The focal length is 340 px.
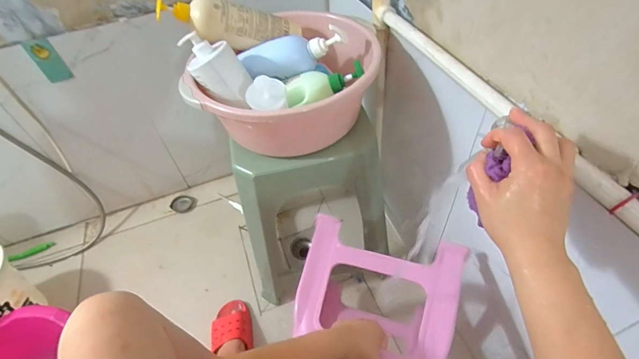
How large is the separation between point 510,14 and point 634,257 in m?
0.33

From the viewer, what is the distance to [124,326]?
47.1 cm

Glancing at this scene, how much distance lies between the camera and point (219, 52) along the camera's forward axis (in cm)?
59.2

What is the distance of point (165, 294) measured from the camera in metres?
1.12

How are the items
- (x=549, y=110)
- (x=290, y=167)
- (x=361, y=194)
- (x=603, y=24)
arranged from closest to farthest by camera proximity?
(x=603, y=24) → (x=549, y=110) → (x=290, y=167) → (x=361, y=194)

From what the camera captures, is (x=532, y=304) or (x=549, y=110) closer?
(x=532, y=304)

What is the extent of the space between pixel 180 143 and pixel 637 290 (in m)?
1.19

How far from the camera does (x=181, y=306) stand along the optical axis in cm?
112.6

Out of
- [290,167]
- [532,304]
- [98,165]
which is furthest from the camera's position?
[98,165]

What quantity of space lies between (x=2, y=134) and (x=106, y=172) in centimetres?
28.2

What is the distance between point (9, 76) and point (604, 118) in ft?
4.02

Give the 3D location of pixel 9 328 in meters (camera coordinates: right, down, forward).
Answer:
(-0.749, 0.360, 0.832)

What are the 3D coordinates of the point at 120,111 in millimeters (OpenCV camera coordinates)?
(-595, -203, 1032)

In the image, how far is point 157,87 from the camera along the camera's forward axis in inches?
40.24

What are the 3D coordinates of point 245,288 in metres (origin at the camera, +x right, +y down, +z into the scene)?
(-0.224, 0.331, 1.045)

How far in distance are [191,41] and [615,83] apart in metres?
0.59

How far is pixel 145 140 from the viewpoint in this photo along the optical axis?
3.719ft

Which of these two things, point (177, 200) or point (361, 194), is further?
point (177, 200)

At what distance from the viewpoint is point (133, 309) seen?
494mm

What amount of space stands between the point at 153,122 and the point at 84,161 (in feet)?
0.88

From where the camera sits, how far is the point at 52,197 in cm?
118.2

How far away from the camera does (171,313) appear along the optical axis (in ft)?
3.64
